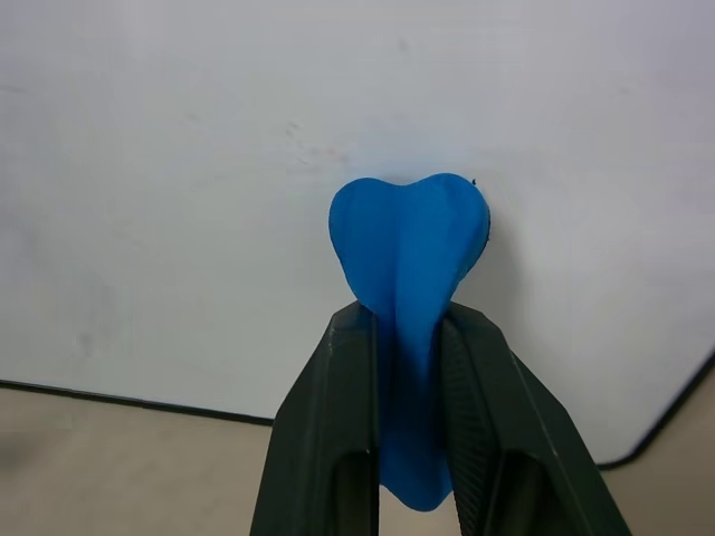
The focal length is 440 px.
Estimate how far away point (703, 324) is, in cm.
11.0
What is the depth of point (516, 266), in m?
0.108
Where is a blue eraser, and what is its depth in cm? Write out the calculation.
Pixel: (408, 240)
Opposite edges: (406, 186), (428, 509)
Span in the image = sqrt((428 - 406)**2 + (509 - 186)**2) = 324 px
Actual span ~ 6.7 cm
Depth = focal length * actual span / span in the image = 440 * 6.7 / 324 = 9.1 cm
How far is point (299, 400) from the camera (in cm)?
6.8
